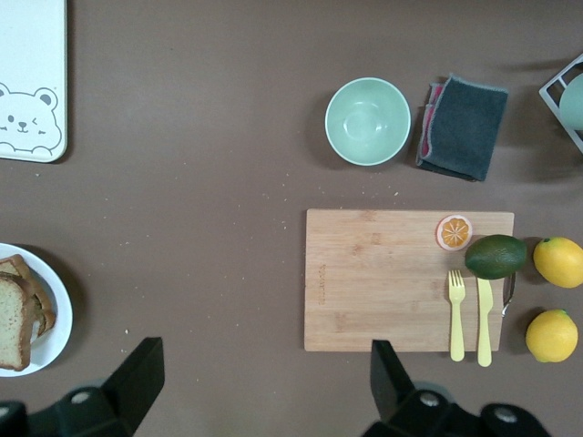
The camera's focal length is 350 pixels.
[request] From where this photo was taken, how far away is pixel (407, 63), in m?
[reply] 0.530 m
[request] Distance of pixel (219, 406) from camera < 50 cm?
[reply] no
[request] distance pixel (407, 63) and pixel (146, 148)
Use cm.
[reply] 42.2 cm
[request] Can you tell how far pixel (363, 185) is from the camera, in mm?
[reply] 557 mm
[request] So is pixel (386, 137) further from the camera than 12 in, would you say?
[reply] yes
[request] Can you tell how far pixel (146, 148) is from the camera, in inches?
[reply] 21.6 in
